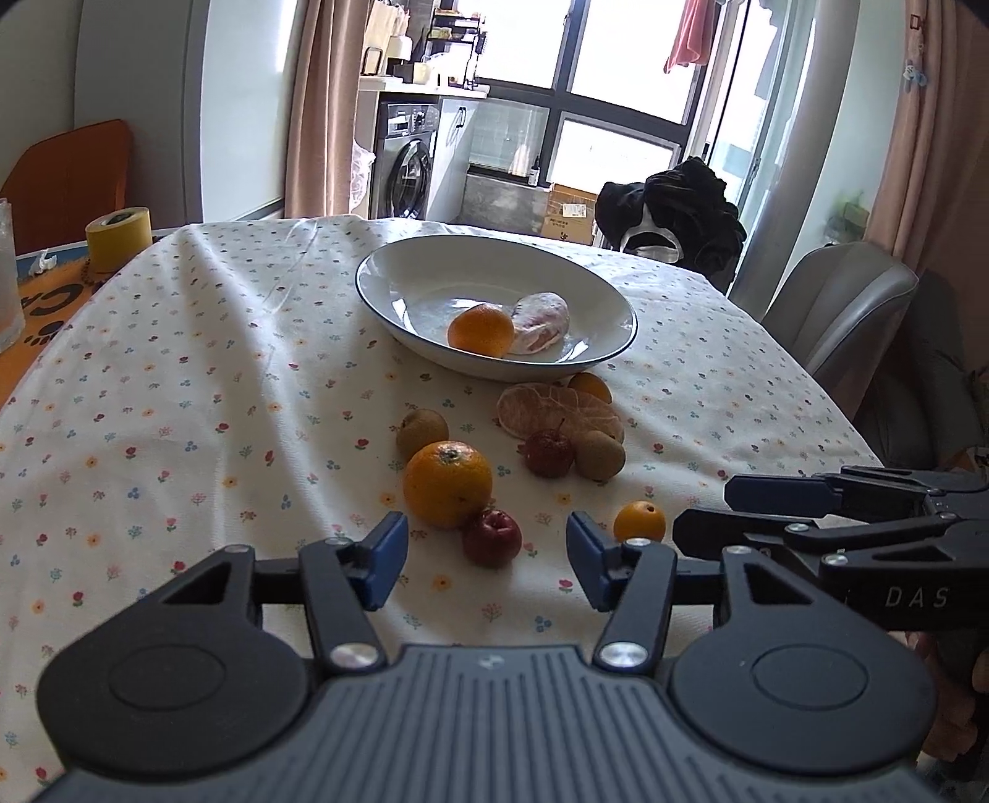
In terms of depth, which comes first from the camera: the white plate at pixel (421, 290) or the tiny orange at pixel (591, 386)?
the tiny orange

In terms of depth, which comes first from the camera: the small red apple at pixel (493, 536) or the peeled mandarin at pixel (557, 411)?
the small red apple

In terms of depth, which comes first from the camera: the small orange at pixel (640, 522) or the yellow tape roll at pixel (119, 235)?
the small orange

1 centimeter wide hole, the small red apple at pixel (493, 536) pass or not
no

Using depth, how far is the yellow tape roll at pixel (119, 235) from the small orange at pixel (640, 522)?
52.7 centimeters

